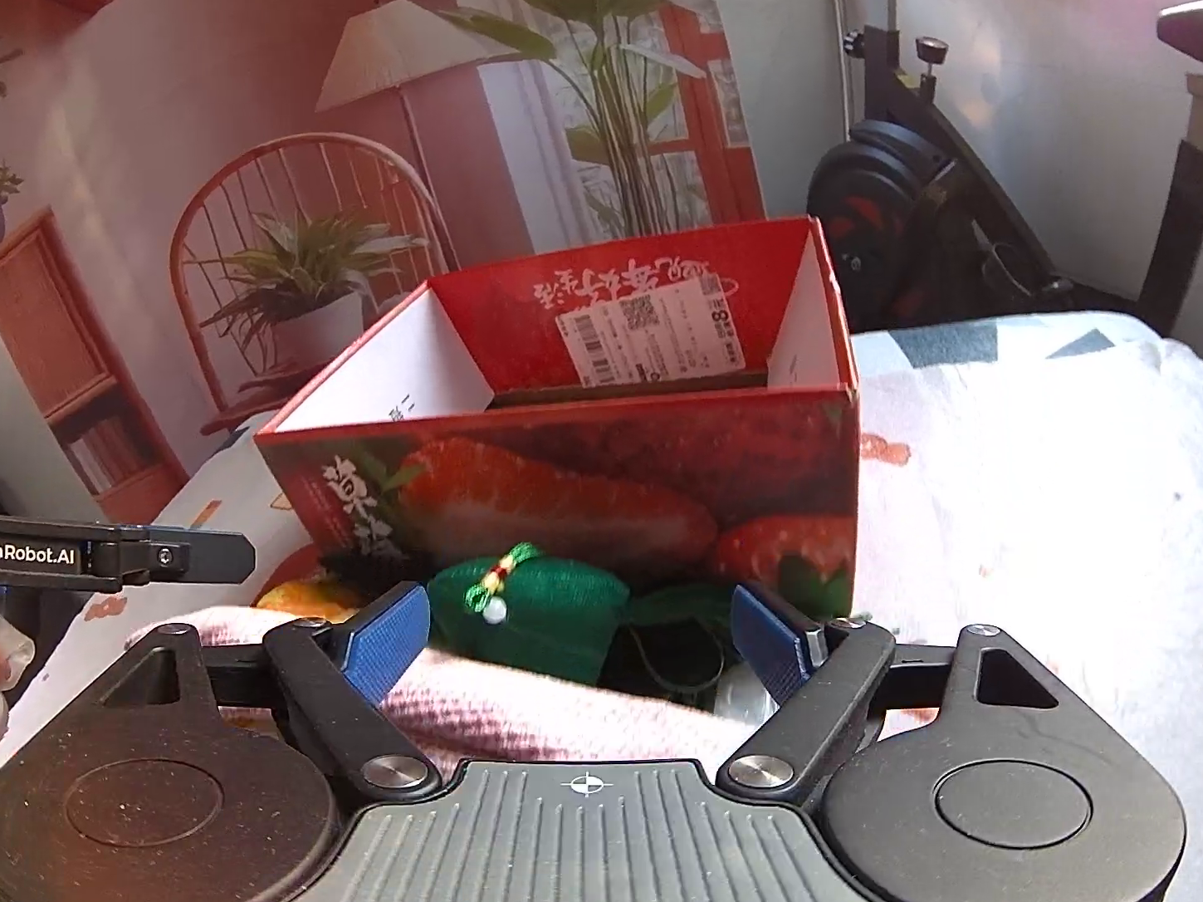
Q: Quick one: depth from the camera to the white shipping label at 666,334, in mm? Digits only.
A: 454
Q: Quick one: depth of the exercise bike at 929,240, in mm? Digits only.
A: 887
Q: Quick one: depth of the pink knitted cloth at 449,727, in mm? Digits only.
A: 163
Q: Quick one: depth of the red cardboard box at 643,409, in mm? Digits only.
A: 232
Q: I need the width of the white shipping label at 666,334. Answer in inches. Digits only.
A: 2.7
